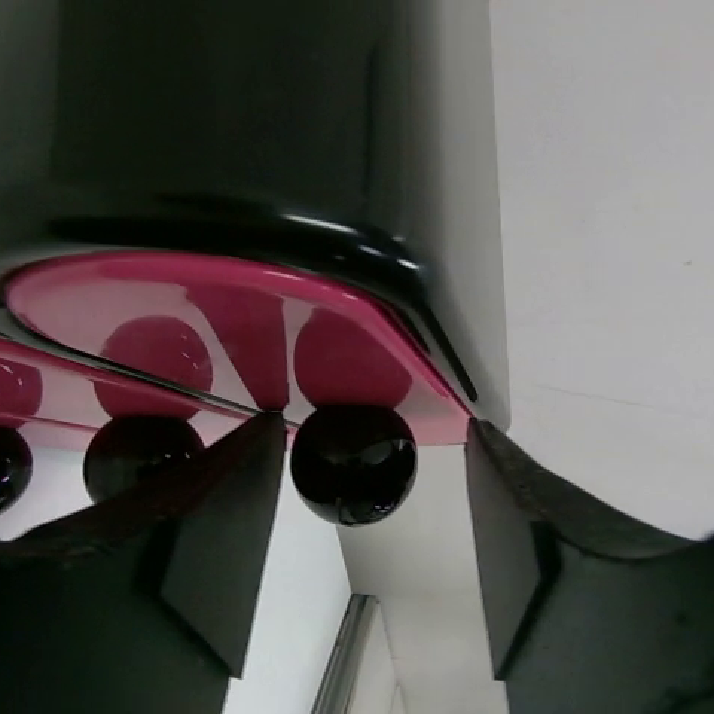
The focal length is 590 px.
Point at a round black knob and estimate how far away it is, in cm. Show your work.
Position in the image: (353, 463)
Endpoints: (290, 465), (415, 465)
Apparent size = 415 - 290 = 125 px
Real size ~ 2.9 cm
Distance = focal length * real size / apparent size = 590 * 2.9 / 125 = 13.7 cm
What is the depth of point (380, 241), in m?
0.062
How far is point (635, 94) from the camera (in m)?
0.404
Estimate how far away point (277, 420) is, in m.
0.146
